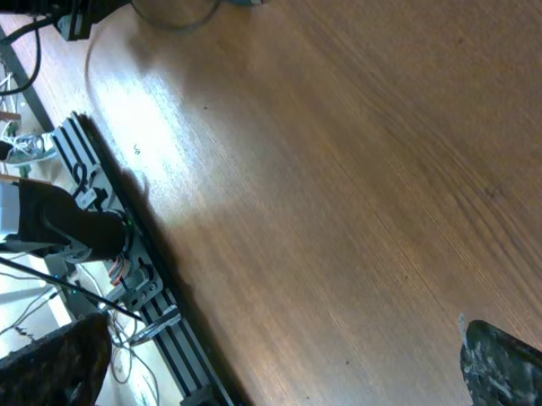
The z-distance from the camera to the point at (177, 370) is 45 centimeters.
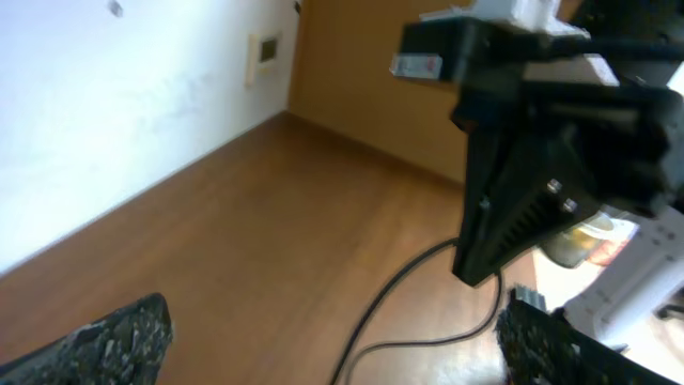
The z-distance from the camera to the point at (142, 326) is 8 centimeters.
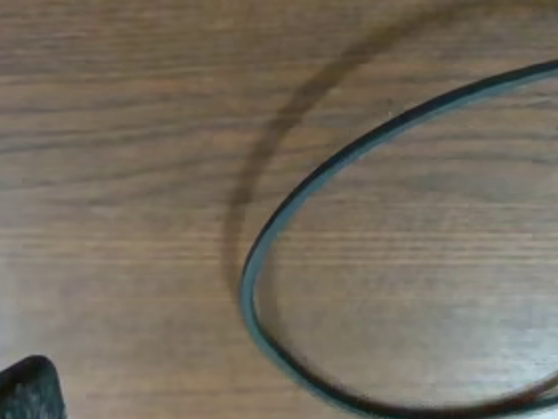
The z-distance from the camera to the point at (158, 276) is 19 centimeters.
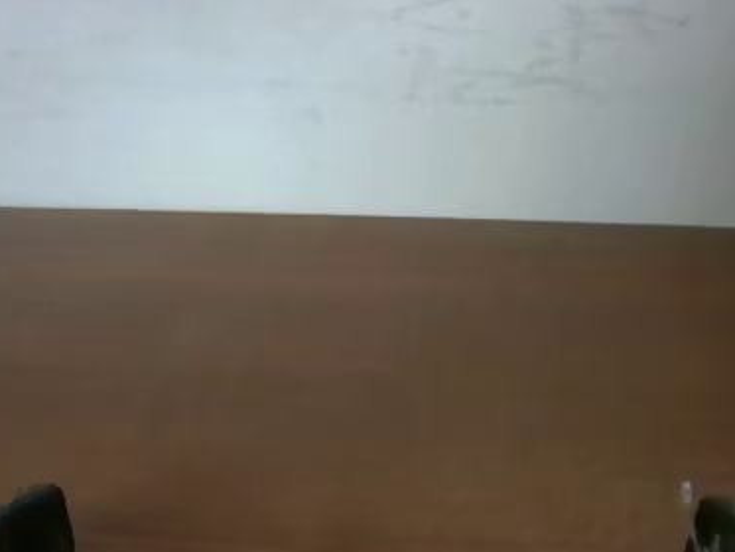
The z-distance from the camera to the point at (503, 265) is 54 centimeters.
